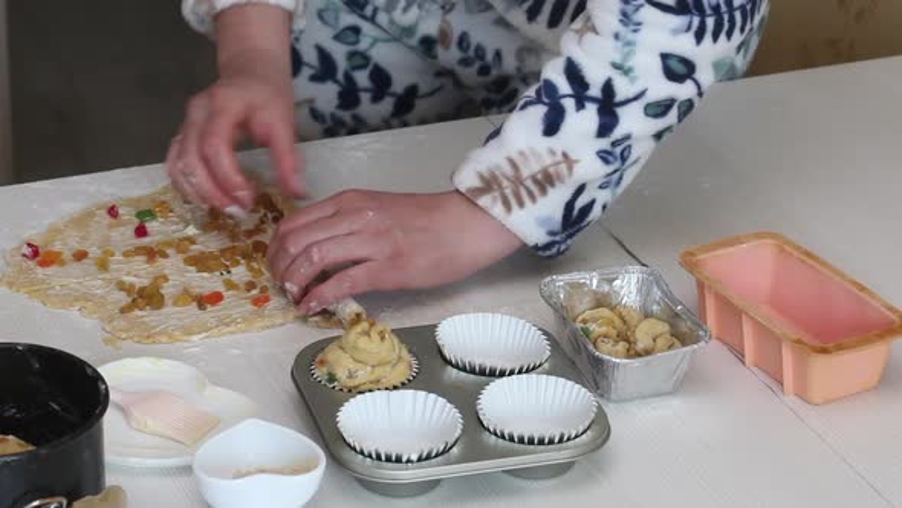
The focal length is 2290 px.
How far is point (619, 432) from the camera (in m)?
1.460
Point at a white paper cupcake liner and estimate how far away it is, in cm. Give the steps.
Location: (399, 426)
Edges: (338, 424), (462, 427)
Size in the image = sqrt((462 - 338)**2 + (427 - 424)**2) = 124 px
True size ~ 7.7 cm
Distance from the camera = focal length * true size / size in the image = 2290 * 7.7 / 124 = 142.2 cm
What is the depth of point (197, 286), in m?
1.624
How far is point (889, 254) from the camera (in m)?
1.695
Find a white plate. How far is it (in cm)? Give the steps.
Location: (176, 384)
Edges: (104, 424), (245, 397)
Size in the image = sqrt((245 - 104)**2 + (424 - 397)**2) = 144 px
True size ~ 9.2 cm
Distance from the camera = focal length * true size / size in the image = 2290 * 9.2 / 144 = 146.3 cm
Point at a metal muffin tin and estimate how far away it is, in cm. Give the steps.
Location: (473, 435)
Edges: (308, 404), (607, 438)
Size in the image = sqrt((607 - 308)**2 + (438 - 404)**2) = 301 px
True size ~ 18.4 cm
Distance from the camera = focal length * true size / size in the image = 2290 * 18.4 / 301 = 140.0 cm
